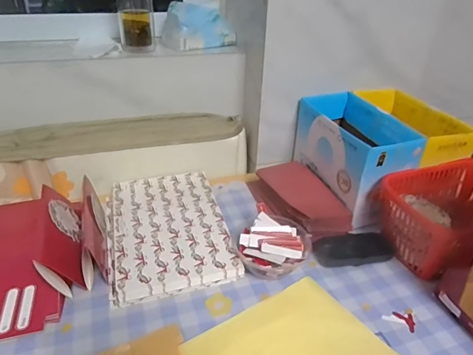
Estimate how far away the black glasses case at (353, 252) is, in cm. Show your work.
Opposite edges: (312, 251), (391, 246)
True size ~ 12.4 cm
Apparent size = sqrt((391 - 312)**2 + (251 - 246)**2) = 79 px
Focal length ~ 370 px
Distance from the camera = focal length * true size / apparent size = 370 * 12.4 / 79 = 58.1 cm
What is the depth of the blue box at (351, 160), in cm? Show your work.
Opposite edges: (301, 98), (398, 171)
True size ~ 22.4 cm
Apparent size = sqrt((398 - 301)**2 + (171 - 98)**2) = 121 px
Distance from the camera = focal length * true size / apparent size = 370 * 22.4 / 121 = 68.5 cm
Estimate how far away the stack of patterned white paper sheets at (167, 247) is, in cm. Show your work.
Opposite edges: (108, 268), (244, 268)
True size ~ 22.3 cm
Apparent size = 244 - 108 = 136 px
Distance from the camera = focal length * true size / apparent size = 370 * 22.3 / 136 = 60.7 cm
